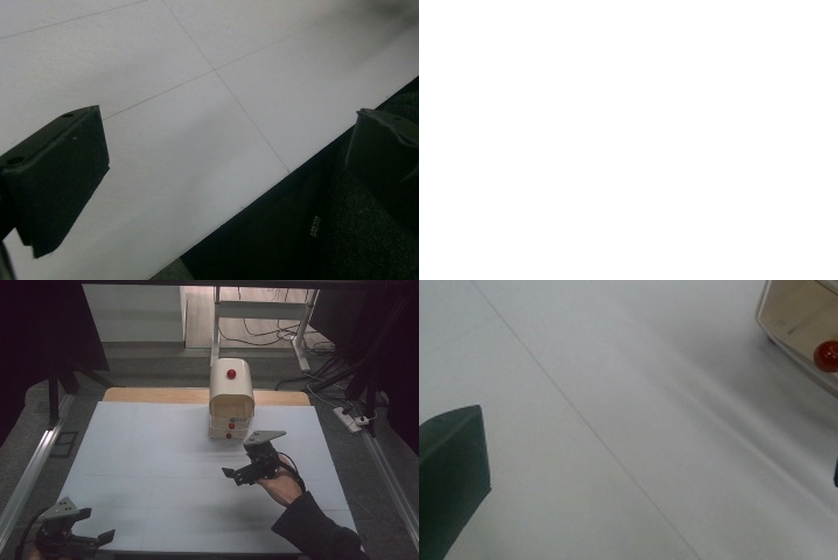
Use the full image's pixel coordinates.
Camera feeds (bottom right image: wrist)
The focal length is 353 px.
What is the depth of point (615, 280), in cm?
31.6
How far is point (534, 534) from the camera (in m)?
0.202
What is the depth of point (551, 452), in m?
0.230
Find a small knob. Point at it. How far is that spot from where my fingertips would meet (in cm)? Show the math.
Where the fingertips would meet: at (656, 416), depth: about 11.2 cm
Small knob: at (830, 356), depth: about 18.6 cm
Ahead = object depth - fingertip depth = 18.6 - 11.2 = 7.4 cm
Right of the fingertips: about 9.8 cm
Down from the fingertips: about -2.7 cm
Straight-line distance = sqrt(ahead^2 + right^2 + down^2) = sqrt(7.4^2 + 9.8^2 + (-2.7)^2) = 12.6 cm
